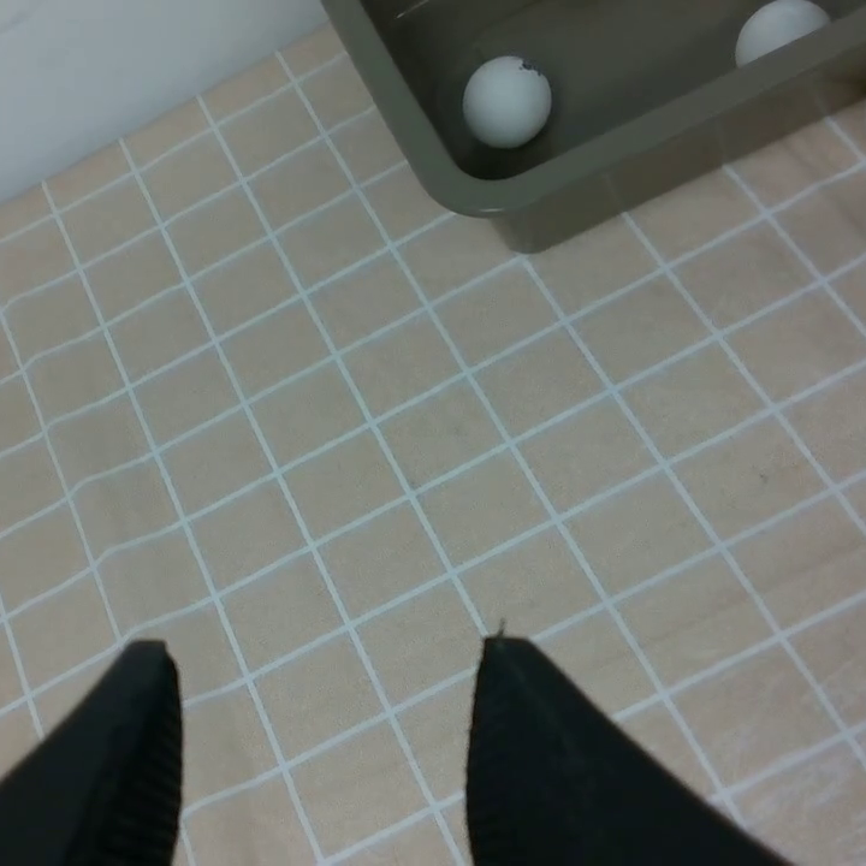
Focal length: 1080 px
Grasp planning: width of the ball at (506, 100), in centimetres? 3.9 centimetres
